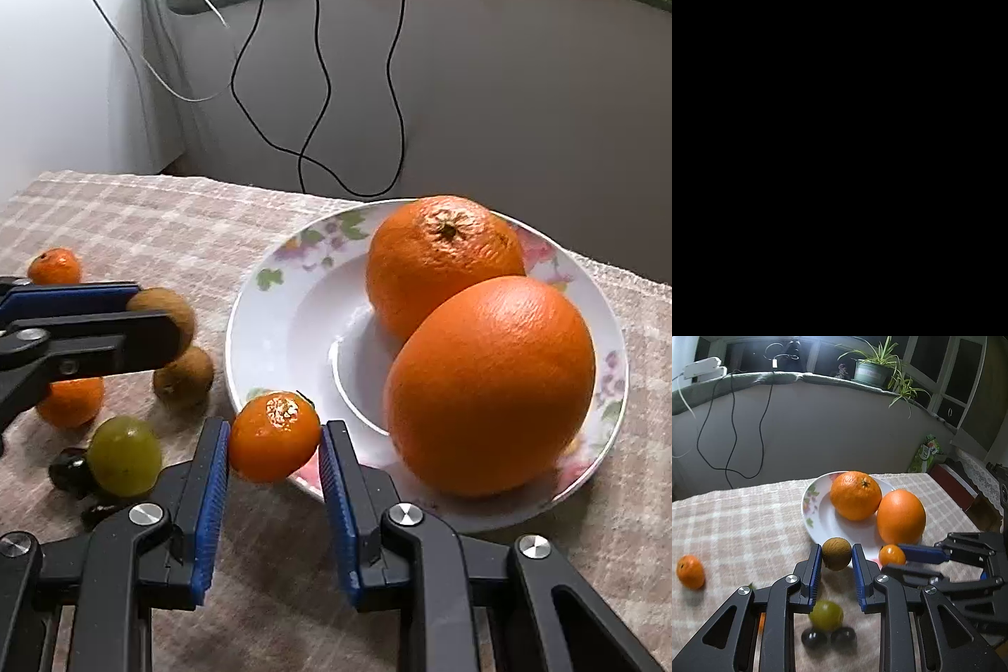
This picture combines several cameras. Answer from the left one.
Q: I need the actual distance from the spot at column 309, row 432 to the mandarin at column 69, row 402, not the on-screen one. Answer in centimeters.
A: 12.9 centimeters or so.
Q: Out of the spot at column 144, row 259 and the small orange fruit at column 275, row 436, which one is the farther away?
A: The spot at column 144, row 259 is further away.
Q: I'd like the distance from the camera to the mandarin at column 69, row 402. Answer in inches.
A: Roughly 6.8 inches from the viewpoint.
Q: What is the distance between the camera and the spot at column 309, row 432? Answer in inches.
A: 4.6 inches, roughly.
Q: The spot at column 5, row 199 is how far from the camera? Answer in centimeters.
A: The spot at column 5, row 199 sits about 38.5 centimeters away.
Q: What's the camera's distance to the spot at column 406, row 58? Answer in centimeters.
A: That's 44.1 centimeters.
